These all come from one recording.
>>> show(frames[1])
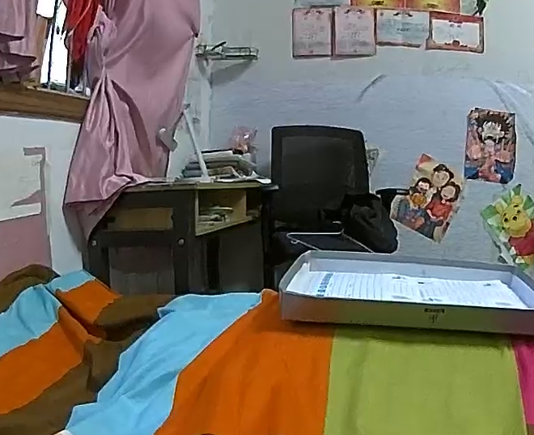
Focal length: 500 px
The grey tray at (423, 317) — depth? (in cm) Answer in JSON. {"answer_cm": 54}
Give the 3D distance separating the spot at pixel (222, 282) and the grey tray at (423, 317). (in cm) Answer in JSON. {"answer_cm": 212}
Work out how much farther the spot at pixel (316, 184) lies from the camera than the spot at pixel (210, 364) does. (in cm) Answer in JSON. {"answer_cm": 165}
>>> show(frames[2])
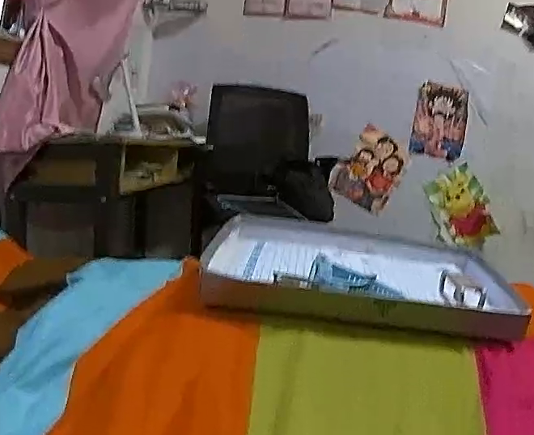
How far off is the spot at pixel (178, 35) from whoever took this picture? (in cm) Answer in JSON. {"answer_cm": 234}
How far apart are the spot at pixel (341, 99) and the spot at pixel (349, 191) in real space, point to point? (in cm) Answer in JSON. {"answer_cm": 44}
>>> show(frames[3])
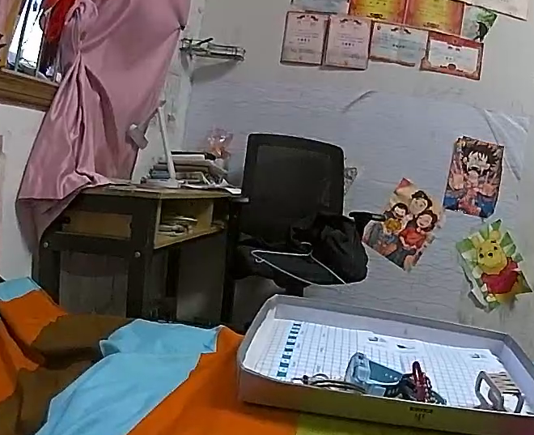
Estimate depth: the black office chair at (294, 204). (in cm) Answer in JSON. {"answer_cm": 209}
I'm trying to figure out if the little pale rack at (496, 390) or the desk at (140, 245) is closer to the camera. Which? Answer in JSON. {"answer": "little pale rack"}
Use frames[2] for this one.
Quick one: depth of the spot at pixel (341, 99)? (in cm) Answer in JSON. {"answer_cm": 230}
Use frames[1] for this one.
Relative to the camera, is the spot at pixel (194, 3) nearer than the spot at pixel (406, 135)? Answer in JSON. {"answer": true}
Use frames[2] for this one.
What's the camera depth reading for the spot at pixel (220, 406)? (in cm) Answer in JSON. {"answer_cm": 39}
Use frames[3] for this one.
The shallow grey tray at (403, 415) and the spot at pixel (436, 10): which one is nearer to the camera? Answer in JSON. {"answer": "shallow grey tray at (403, 415)"}
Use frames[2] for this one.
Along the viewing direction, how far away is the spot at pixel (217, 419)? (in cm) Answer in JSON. {"answer_cm": 37}
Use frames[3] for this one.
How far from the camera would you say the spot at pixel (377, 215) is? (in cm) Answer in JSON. {"answer_cm": 223}
